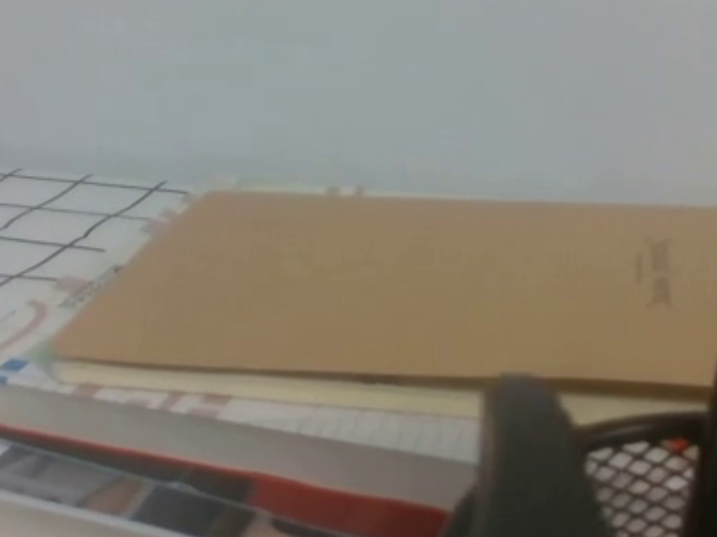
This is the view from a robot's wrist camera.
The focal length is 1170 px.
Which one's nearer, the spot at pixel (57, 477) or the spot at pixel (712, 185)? The spot at pixel (57, 477)
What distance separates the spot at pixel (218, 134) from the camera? Around 24.6 inches
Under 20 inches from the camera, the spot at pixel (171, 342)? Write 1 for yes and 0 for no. 1
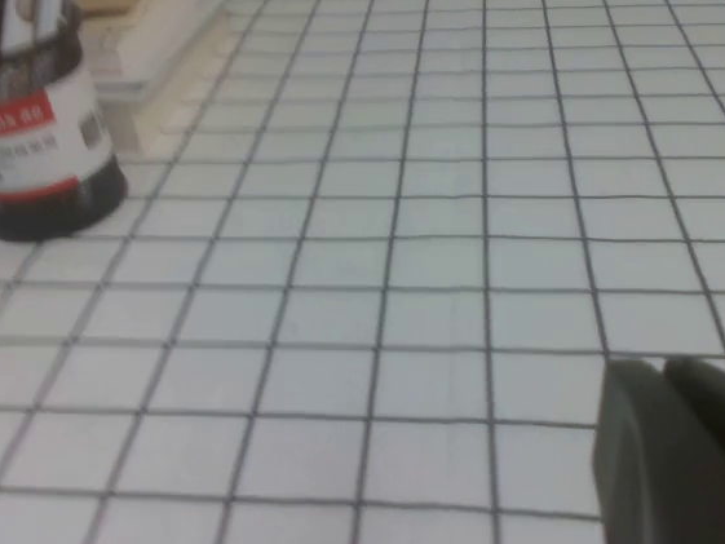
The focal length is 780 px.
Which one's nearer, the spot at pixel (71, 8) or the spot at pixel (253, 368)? The spot at pixel (253, 368)
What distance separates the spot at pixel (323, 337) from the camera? Around 13.8 inches
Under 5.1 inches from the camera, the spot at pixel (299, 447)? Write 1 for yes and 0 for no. 0
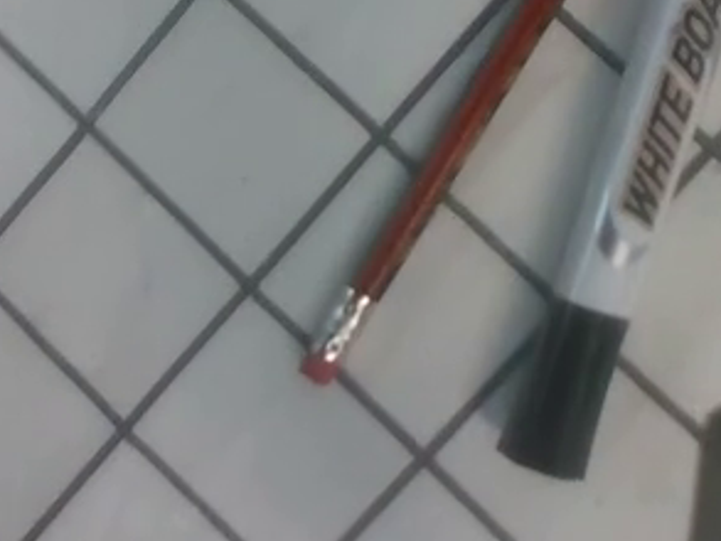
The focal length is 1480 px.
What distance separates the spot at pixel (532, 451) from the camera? Around 10.8 inches
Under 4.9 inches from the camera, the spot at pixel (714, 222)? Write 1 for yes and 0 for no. 0
